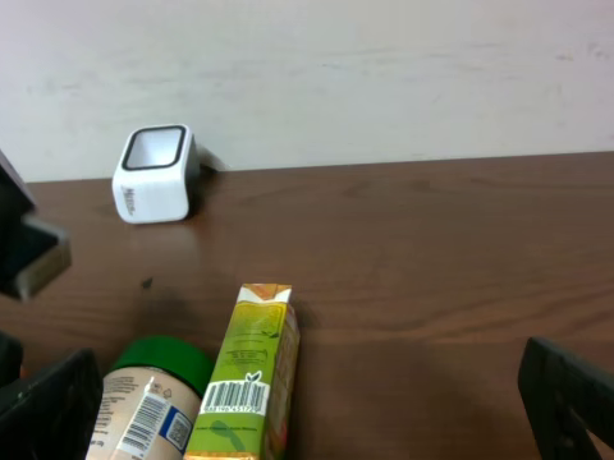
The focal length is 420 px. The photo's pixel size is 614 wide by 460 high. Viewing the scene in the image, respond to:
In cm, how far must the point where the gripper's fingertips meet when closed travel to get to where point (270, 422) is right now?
13.7

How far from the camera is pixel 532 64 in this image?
0.53 metres

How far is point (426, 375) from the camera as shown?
287 mm

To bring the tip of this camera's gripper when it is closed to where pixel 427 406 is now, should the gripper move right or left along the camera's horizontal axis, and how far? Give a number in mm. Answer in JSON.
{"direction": "right", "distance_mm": 79}

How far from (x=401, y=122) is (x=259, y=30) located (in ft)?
0.73

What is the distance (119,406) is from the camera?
0.678 feet

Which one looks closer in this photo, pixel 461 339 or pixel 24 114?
pixel 461 339

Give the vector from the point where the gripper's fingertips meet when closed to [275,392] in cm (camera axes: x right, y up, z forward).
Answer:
(-1.6, -5.7, 13.7)

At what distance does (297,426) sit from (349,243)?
0.21 meters

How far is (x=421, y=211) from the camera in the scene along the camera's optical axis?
48.0 centimetres

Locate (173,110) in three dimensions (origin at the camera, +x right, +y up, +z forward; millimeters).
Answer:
(-190, 170, 586)

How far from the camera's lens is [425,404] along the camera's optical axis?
10.55 inches

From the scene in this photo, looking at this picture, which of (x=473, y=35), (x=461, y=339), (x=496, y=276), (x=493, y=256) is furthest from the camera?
(x=473, y=35)

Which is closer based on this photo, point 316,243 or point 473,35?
point 316,243

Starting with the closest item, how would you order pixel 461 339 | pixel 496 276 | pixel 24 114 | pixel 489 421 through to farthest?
1. pixel 489 421
2. pixel 461 339
3. pixel 496 276
4. pixel 24 114

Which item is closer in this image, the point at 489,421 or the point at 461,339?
the point at 489,421

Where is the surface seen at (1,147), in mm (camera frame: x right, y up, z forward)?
(-474, 128, 634)

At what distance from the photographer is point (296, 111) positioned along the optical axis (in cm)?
57.6

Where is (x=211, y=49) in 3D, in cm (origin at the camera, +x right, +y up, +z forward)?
(-12.5, 23.7, 53.9)

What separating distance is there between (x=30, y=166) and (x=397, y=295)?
2.009 ft

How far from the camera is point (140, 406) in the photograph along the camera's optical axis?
0.21 meters

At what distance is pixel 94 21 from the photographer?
0.53 metres

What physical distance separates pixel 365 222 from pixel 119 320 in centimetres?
26.7

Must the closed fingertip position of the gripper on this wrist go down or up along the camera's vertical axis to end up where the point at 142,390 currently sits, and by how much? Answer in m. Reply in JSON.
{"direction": "down", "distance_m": 0.050}

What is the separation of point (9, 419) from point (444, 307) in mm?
322

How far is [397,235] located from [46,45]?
0.53 meters

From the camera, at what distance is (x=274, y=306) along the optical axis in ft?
0.91
